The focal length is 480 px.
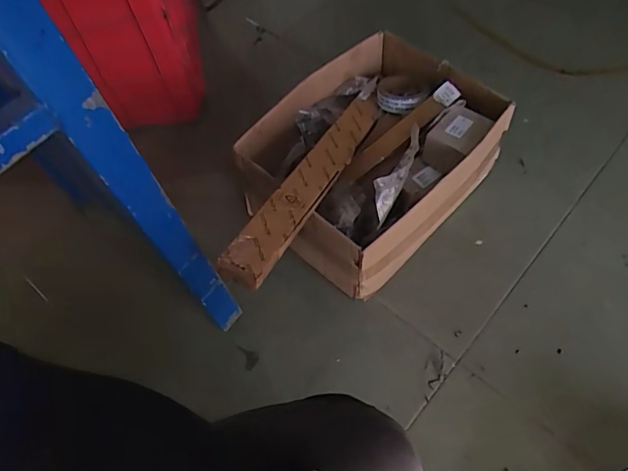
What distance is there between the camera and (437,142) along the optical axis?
85.1cm

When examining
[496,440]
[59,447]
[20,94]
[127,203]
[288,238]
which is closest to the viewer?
[59,447]

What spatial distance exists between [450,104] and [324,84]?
0.24 meters

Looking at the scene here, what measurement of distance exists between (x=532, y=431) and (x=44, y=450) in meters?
0.69

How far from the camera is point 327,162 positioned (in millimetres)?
797

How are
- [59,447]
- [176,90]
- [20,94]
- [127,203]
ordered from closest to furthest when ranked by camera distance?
[59,447]
[20,94]
[127,203]
[176,90]

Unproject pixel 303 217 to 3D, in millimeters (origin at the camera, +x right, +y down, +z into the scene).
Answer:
(-16, -26, 716)

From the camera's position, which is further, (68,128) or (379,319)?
(379,319)

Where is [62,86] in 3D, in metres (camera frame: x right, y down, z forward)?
(-0.221, -0.131, 0.429)

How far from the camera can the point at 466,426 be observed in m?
0.77

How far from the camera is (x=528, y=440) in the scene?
0.74 metres

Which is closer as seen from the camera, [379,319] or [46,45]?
[46,45]

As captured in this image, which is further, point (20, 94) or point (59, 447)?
point (20, 94)

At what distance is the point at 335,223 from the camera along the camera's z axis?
0.75 meters

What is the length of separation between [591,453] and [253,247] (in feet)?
1.96

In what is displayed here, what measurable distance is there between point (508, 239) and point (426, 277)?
18.3cm

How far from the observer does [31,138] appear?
16.80 inches

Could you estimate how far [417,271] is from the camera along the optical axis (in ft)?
2.92

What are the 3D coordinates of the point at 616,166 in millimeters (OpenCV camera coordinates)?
(620, -141, 979)

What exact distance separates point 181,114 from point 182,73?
13.6 centimetres

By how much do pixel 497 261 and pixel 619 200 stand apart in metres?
0.28

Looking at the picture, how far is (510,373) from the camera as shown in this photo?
0.80 meters

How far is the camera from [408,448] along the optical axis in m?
0.48
